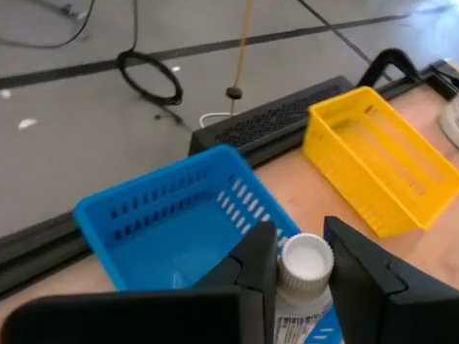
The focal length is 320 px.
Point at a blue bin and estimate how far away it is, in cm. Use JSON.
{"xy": [168, 223], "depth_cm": 24.3}
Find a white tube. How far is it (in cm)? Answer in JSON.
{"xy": [304, 280], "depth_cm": 8.9}
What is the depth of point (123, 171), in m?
1.182
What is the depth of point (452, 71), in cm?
58.4
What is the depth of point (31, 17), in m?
1.493
